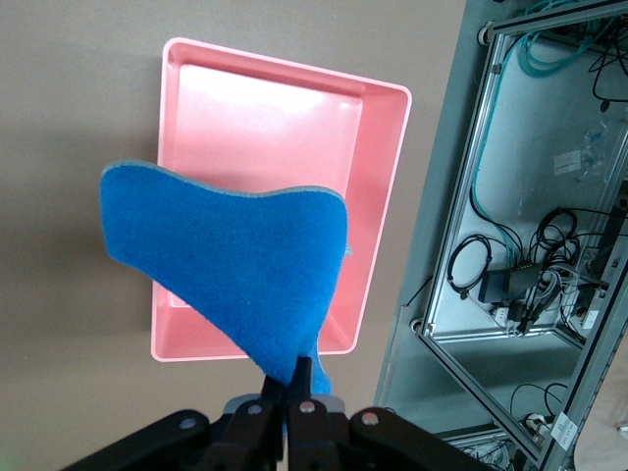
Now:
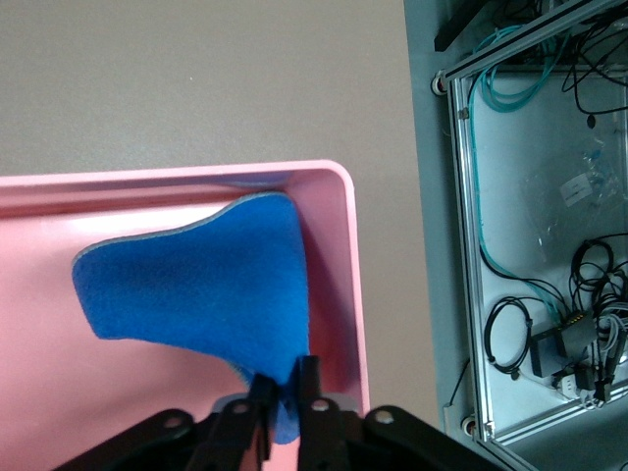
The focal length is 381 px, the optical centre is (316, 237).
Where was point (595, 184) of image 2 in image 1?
[584, 162]
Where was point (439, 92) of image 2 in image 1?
[482, 42]
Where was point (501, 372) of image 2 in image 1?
[454, 290]
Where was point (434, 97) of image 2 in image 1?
[476, 46]
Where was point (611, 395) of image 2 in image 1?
[530, 331]
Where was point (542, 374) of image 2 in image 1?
[484, 300]
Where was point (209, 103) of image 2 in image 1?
[340, 34]
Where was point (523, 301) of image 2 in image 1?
[490, 241]
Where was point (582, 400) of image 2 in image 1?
[507, 328]
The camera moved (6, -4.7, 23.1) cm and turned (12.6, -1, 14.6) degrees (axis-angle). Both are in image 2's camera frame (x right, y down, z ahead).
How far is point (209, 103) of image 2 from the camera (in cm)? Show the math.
Same point in image 1: (340, 34)
Lens distortion: small
Without the rotation = (340, 34) rotated by (-12.6, 1, -14.6) degrees = (307, 131)
Parallax in x = 307 - 209 = 98 px
Pixels from centre = 307 - 316 = -9 px
Depth = (focal length * move right - pixels from centre * move ahead) / parallax = (381 * 6 - (-9) * 23.1) / 98 = (2286 - (-207.9)) / 98 = 2493.9 / 98 = 25.4 cm
